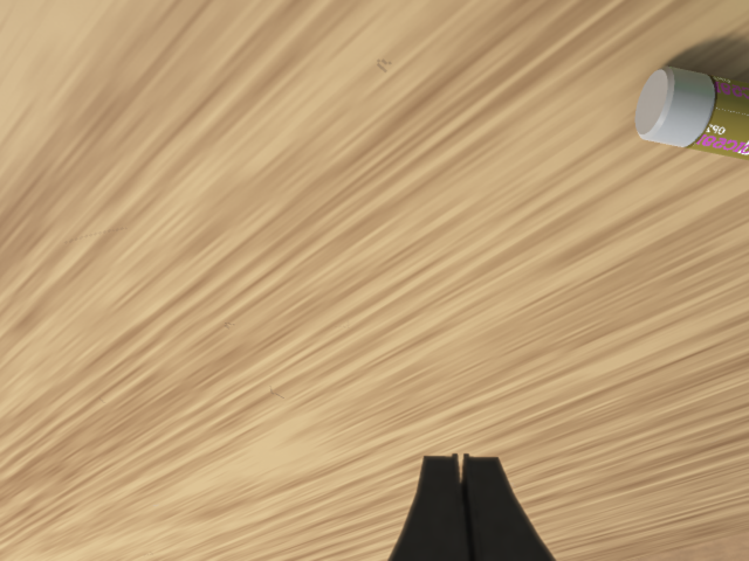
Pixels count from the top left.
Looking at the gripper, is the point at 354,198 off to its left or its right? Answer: left
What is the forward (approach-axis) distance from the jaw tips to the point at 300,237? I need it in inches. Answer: 4.7 inches
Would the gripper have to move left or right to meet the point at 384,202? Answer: left
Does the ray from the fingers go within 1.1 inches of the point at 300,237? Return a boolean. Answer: false
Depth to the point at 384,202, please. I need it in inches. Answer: 8.0 inches
